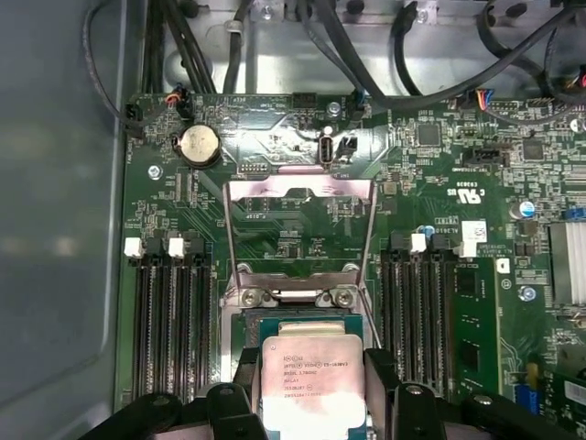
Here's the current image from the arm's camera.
Input: Depth reading at the small flat square silvery-tan cpu located at (311, 379)? (Unit: cm) A rough figure will do. Just the number.
Output: 15
Input: For this image, determine the depth of point (225, 346). (Unit: cm) A rough figure will do. Just the number.
Output: 18
Input: Give me the depth of the green motherboard located at (430, 182). (Unit: cm) A rough figure will do. Just the number.
Output: 19
Input: How far into the scene is the cpu cover located at (299, 186), counting from the camera? (Unit: cm) A rough figure will do. Just the number.
Output: 14
Input: Report the depth value at point (108, 362). (Unit: cm) A rough figure will do. Just the number.
Output: 18
Input: How far off is point (136, 132) from whoever took this picture? (Unit: cm) A rough figure will do. Just the number.
Output: 19
Input: What distance separates the small flat square silvery-tan cpu located at (311, 379) from point (117, 40)? (Unit: cm) A rough figure will do. Just the number.
Output: 19
Input: How much more depth does point (461, 332) have than point (254, 194)? (Unit: cm) A rough figure will do. Just the number.
Output: 3
